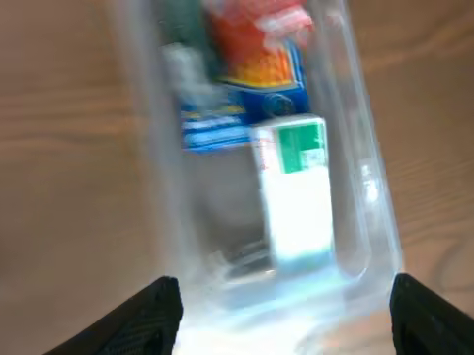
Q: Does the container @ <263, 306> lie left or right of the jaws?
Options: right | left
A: left
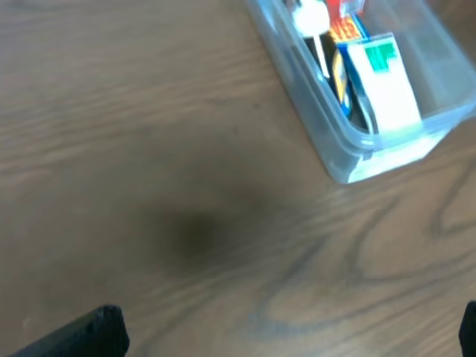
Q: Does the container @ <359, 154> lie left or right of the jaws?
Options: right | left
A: right
